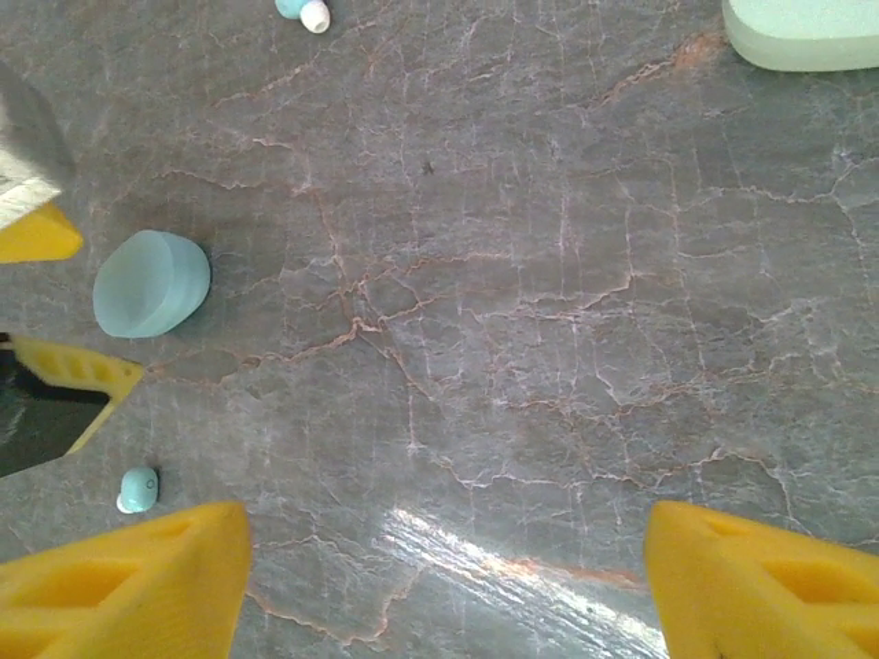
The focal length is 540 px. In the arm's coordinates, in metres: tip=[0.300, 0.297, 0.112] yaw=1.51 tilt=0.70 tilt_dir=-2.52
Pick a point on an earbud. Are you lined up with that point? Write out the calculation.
Earbud: pixel (139, 486)
Going straight down, the gripper lands at: (579, 450)
Gap right in the image ~ -0.208 m
Gap up in the image ~ -0.031 m
Image right, in the arm's axes = (cos(yaw), sin(yaw)) = (cos(1.51), sin(1.51)) = (0.061, 0.998)
Image up, in the arm's axes = (-sin(yaw), cos(yaw)) = (-0.998, 0.061)
Move = gap right * image right + gap up * image up = -0.208 * (0.061, 0.998) + (-0.031) * (-0.998, 0.061) = (0.018, -0.209) m
New position = tip + move = (0.300, 0.297) + (0.018, -0.209) = (0.318, 0.088) m
Length of the move = sqrt(0.018**2 + (-0.209)**2) = 0.210 m
Lined up (within 0.02 m)? 0.210 >= 0.02, so no
